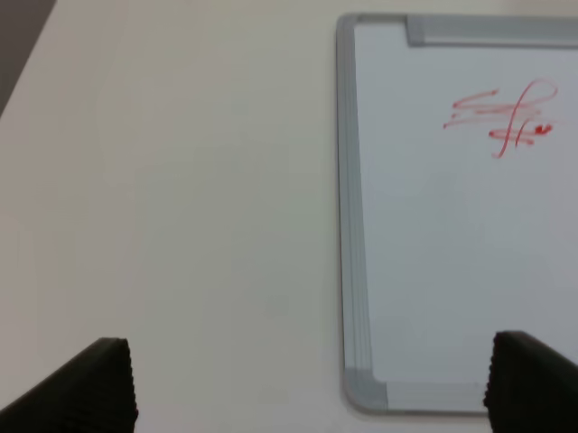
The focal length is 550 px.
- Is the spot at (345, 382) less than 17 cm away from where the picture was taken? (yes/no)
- No.
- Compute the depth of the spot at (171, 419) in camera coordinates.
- About 32.3 cm.
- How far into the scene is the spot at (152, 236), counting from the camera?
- About 39.5 cm.
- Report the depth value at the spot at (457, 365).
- About 34.1 cm.
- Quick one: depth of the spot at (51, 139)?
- About 44.8 cm.
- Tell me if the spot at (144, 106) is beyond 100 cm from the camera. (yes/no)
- No.
